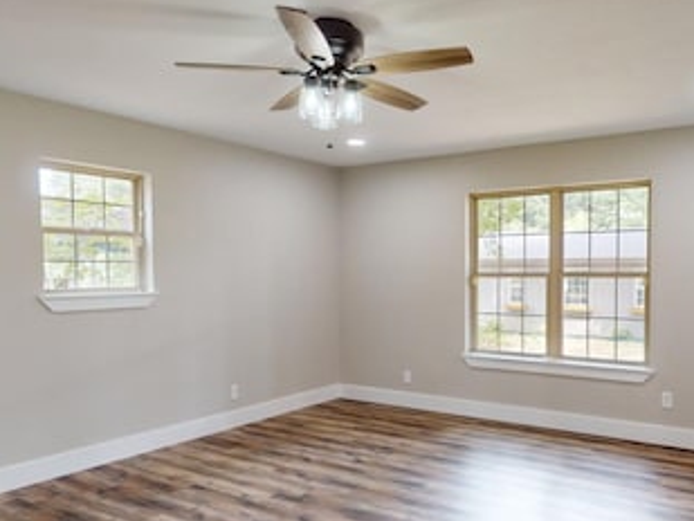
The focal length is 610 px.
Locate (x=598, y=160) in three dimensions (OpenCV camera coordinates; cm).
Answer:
(209, -82, 488)

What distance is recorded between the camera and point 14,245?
13.1 ft

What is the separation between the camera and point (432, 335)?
19.2 ft

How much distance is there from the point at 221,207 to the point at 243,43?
2.43 meters

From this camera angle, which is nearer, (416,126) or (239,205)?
(416,126)

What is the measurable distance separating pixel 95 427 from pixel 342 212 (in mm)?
3215

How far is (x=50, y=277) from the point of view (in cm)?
425

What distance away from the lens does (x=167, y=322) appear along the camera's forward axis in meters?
4.87

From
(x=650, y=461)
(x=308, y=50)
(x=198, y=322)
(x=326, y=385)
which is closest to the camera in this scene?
(x=308, y=50)

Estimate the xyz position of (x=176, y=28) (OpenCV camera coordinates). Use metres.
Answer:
(-0.76, -1.05, 2.86)

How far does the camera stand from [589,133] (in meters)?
4.78

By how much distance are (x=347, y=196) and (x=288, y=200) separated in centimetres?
76

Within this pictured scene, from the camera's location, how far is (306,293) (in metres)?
6.19

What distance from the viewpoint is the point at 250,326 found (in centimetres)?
557

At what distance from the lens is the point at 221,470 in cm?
421

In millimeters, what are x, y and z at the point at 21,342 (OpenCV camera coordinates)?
(-2058, 531, 4024)

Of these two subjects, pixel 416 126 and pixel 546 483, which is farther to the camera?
pixel 416 126

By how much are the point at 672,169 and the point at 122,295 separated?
4.25m

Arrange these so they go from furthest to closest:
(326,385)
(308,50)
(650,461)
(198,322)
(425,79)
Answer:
(326,385) → (198,322) → (650,461) → (425,79) → (308,50)

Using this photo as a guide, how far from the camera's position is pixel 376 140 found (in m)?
5.13

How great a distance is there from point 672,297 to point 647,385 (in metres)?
0.72

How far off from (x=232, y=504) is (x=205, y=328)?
1851 millimetres

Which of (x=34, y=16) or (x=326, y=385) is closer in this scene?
(x=34, y=16)
